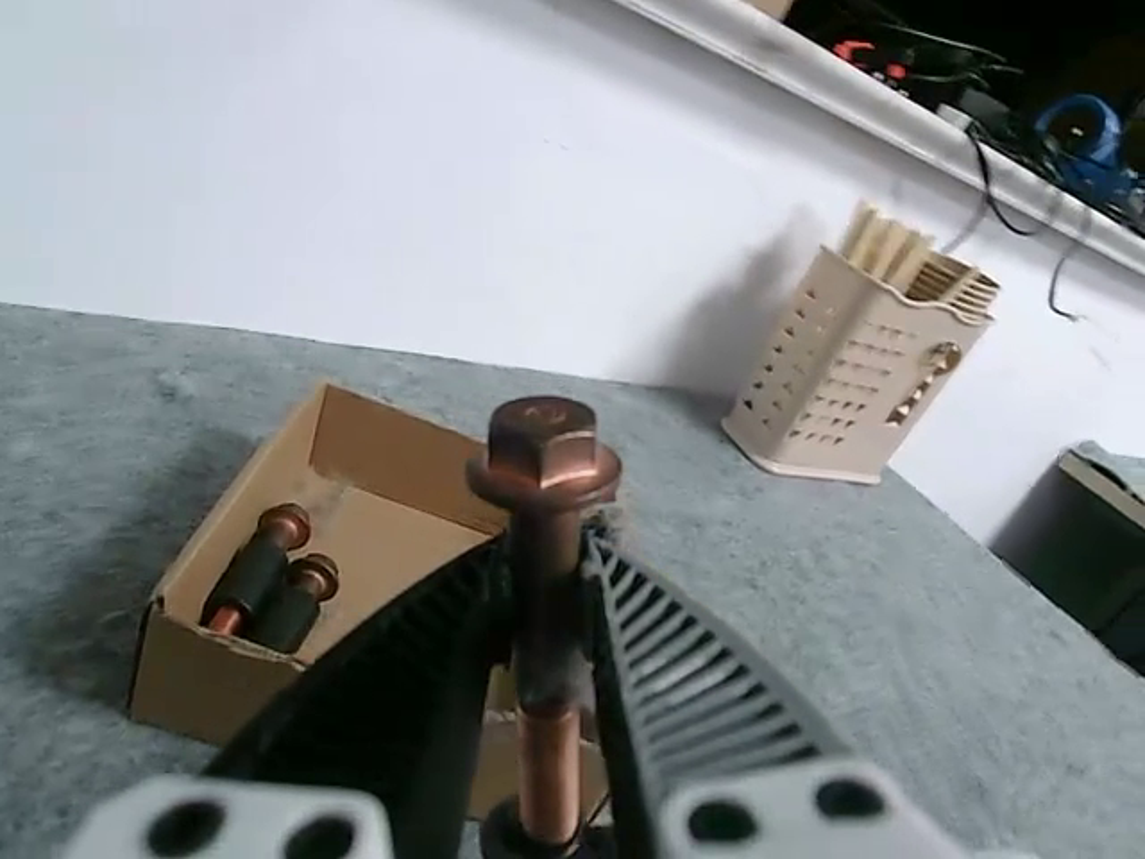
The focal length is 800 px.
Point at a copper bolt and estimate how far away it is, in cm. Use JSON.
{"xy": [546, 469], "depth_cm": 11.2}
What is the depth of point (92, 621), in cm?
28.2
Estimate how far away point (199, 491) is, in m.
0.36
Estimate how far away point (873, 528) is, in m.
0.64
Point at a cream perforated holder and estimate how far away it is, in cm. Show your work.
Location: (868, 367)
Edges: (783, 473), (932, 246)
Size in the image = √((932 - 783)² + (473 - 246)²) = 272 px
Physical size ≈ 22.8 cm
Distance = focal length · physical size / size in the image = 800 · 22.8 / 272 = 67.1 cm
